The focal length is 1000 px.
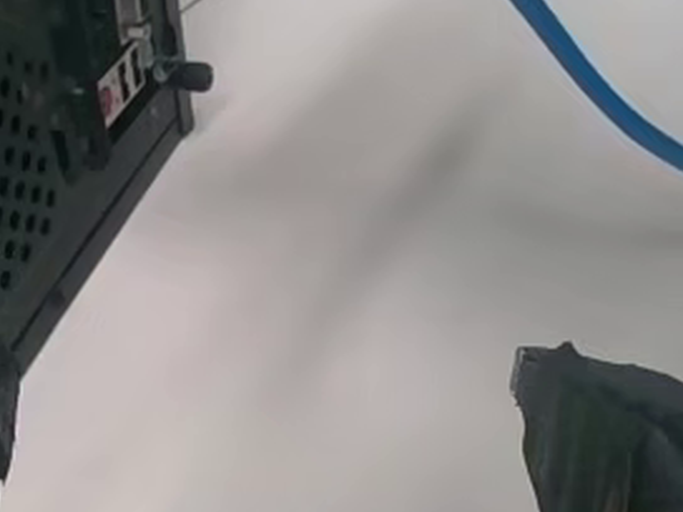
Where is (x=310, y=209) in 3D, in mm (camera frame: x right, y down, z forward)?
(-10, -14, 300)

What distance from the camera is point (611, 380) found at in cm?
9.2

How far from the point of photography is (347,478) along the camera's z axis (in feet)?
0.74

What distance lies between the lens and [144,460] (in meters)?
0.23

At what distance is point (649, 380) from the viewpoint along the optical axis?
3.61 inches

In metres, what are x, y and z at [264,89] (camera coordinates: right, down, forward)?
(-0.027, -0.058, 0.346)

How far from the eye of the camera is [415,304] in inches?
10.58

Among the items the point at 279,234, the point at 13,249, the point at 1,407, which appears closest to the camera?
the point at 1,407

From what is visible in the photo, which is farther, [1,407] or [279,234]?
[279,234]

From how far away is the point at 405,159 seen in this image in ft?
1.03

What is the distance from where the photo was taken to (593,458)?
0.295 ft

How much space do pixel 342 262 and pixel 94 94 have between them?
83 mm

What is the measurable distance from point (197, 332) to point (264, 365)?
0.073 ft

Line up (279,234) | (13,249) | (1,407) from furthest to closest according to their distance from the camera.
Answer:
(279,234) > (13,249) > (1,407)

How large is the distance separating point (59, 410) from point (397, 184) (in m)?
0.12

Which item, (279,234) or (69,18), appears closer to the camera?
(69,18)

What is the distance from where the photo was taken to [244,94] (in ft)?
1.13

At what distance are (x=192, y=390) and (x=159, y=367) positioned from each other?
0.01 metres

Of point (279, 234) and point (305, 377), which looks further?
point (279, 234)

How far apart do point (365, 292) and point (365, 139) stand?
0.227 feet

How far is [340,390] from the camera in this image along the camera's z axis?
248 mm

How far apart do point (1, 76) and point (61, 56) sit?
1.04 inches

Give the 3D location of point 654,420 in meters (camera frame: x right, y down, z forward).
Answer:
(0.024, 0.013, 0.081)
